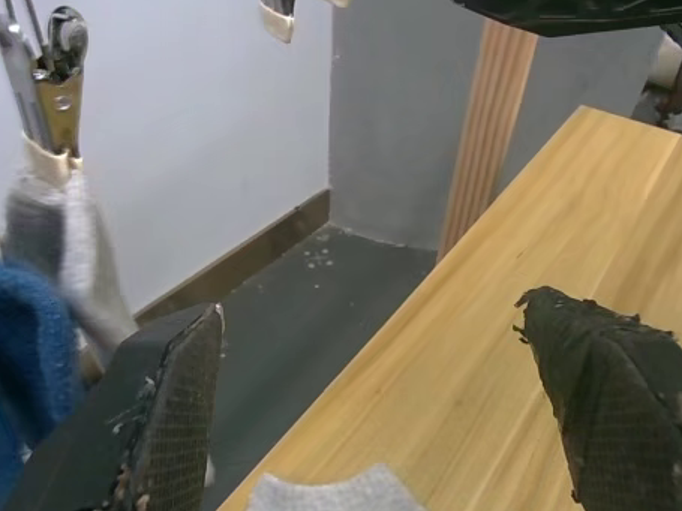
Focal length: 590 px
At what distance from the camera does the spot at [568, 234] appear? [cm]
Close to 44.4cm.
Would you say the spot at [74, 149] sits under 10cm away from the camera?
no
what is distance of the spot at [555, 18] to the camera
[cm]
Estimated at 13.3cm.
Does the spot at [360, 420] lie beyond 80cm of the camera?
no
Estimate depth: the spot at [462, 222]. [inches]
Close to 24.4in.
